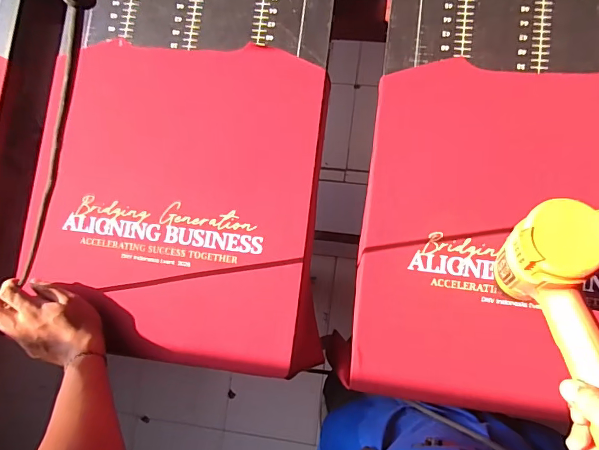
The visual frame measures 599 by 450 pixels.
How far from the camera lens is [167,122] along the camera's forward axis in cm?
60.7

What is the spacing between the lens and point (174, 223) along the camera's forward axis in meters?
0.580

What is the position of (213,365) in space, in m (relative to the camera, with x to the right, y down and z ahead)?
(-0.113, 0.187, 0.551)

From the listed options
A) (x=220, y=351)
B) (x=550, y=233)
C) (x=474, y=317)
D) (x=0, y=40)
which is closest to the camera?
(x=550, y=233)

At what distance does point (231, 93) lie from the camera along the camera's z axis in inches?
23.70

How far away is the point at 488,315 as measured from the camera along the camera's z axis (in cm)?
49.8

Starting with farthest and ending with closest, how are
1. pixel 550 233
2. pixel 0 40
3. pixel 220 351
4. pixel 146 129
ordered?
1. pixel 0 40
2. pixel 146 129
3. pixel 220 351
4. pixel 550 233

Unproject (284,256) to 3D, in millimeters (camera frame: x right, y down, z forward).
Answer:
(-20, 42, 548)

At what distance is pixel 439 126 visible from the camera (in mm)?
551

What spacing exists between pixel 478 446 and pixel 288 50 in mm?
545

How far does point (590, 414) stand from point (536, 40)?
1.559ft

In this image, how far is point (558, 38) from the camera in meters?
0.536

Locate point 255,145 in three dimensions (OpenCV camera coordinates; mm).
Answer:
(-60, -110, 587)

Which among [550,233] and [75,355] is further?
[75,355]

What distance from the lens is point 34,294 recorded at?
571 millimetres

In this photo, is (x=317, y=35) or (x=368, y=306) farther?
(x=317, y=35)

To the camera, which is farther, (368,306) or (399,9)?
(399,9)

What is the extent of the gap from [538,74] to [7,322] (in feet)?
2.496

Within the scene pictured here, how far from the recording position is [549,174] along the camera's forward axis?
1.702ft

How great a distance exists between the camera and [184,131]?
60.3 centimetres

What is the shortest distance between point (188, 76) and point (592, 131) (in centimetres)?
55.1

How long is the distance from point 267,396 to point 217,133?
1.088m

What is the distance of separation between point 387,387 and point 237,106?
431 mm
